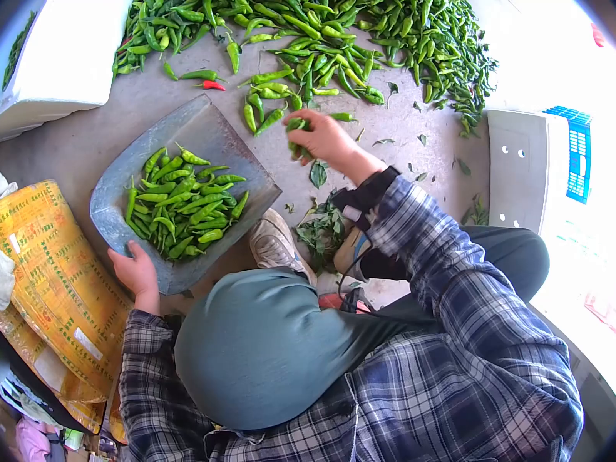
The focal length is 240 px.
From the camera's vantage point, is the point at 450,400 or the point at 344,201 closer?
the point at 450,400

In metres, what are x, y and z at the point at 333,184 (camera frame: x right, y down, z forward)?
(0.057, -0.107, 0.532)

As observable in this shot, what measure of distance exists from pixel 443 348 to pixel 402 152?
19.59 inches

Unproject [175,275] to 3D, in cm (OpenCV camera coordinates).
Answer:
(-28.8, 9.5, 45.2)

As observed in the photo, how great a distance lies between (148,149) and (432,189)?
0.717m

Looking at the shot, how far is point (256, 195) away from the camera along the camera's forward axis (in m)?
0.492

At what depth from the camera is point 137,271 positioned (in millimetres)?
329

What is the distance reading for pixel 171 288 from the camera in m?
0.410

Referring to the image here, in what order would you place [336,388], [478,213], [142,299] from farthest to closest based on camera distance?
[478,213] > [142,299] > [336,388]

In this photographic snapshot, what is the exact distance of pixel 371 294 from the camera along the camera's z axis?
2.306ft

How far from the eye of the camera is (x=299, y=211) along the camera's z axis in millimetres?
535

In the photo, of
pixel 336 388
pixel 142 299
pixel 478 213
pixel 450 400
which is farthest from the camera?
pixel 478 213

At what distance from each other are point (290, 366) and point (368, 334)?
17.9 centimetres

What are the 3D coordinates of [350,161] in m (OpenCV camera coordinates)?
(0.058, -0.095, 0.310)

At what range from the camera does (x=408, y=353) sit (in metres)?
0.185

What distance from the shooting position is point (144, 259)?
0.339m

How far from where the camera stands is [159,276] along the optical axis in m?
0.409

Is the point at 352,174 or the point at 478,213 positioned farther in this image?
the point at 478,213

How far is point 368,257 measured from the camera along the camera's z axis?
1.731ft

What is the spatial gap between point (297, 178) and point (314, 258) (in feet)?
0.668

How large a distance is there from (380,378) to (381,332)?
14.6cm

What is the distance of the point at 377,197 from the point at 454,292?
15.9cm
